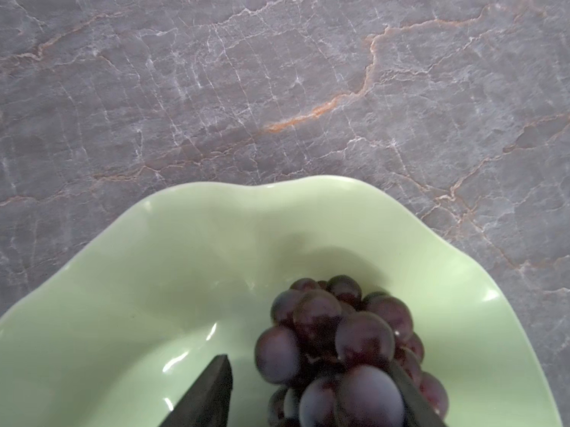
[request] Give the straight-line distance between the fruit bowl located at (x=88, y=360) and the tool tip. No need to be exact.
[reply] 0.09 meters
